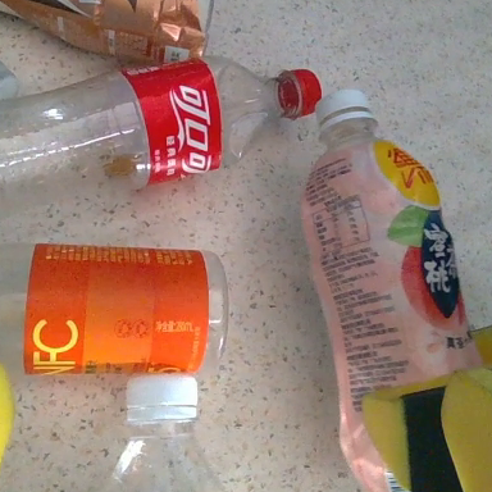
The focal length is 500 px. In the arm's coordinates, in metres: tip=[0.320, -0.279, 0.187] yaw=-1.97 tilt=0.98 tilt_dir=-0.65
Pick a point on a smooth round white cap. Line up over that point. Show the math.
Smooth round white cap: at (158, 396)
Spot straight below the gripper: (102, 429)
Error right in the image ≈ 0.018 m
Error up in the image ≈ 0.012 m
Image right, in the arm's axes = (cos(yaw), sin(yaw)) = (cos(-1.97), sin(-1.97)) = (-0.389, -0.921)
Image up, in the arm's axes = (-sin(yaw), cos(yaw)) = (0.921, -0.389)
Move = error right · image right + error up · image up = 0.018 · (-0.389, -0.921) + 0.012 · (0.921, -0.389) = (0.004, -0.021) m
New position = tip + move = (0.320, -0.279) + (0.004, -0.021) = (0.324, -0.300) m
Distance to move = √(0.004² + (-0.021)²) = 0.021 m
Lined up to begin with (within 0.02 m)? 0.021 ≥ 0.02, so no
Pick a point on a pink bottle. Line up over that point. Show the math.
Pink bottle: at (379, 242)
Spot straight below the gripper: (102, 429)
Error right in the image ≈ 0.105 m
Error up in the image ≈ 0.078 m
Image right, in the arm's axes = (cos(yaw), sin(yaw)) = (cos(-1.97), sin(-1.97)) = (-0.389, -0.921)
Image up, in the arm's axes = (-sin(yaw), cos(yaw)) = (0.921, -0.389)
Move = error right · image right + error up · image up = 0.105 · (-0.389, -0.921) + 0.078 · (0.921, -0.389) = (0.031, -0.127) m
New position = tip + move = (0.320, -0.279) + (0.031, -0.127) = (0.351, -0.406) m
Distance to move = √(0.031² + (-0.127)²) = 0.131 m
Lined up to begin with (within 0.02 m)? 0.131 ≥ 0.02, so no
